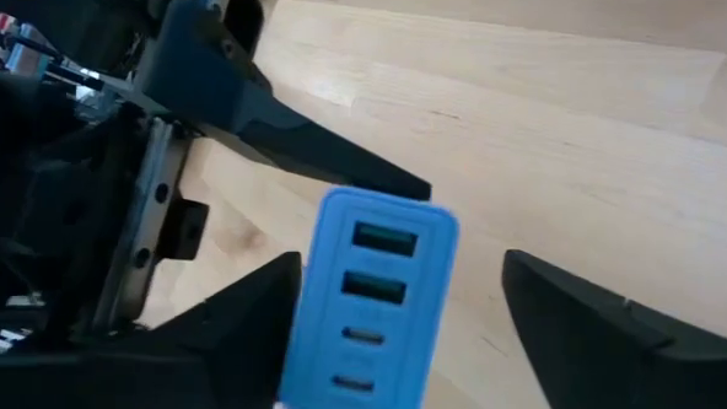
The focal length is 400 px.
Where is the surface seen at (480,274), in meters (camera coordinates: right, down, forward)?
(0.074, 0.044, 0.252)

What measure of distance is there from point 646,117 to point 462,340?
0.166 meters

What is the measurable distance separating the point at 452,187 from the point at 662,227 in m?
0.121

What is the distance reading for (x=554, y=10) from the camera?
0.259m

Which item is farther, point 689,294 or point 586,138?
point 586,138

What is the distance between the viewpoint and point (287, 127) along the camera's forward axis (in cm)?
11.3

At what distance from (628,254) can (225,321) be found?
0.214 m

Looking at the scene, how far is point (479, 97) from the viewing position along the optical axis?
0.278 m

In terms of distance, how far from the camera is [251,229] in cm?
40.0

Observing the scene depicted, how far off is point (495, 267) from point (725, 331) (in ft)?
0.358

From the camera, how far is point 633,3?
23.0 centimetres

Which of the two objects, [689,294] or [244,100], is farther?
[689,294]

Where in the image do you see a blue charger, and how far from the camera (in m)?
(361, 303), 0.078 m

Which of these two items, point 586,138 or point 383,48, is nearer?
point 586,138

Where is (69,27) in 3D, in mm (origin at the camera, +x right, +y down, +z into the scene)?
(-78, -47, 106)

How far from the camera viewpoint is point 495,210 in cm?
25.4

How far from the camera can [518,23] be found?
10.70 inches

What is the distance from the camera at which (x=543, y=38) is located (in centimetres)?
25.9
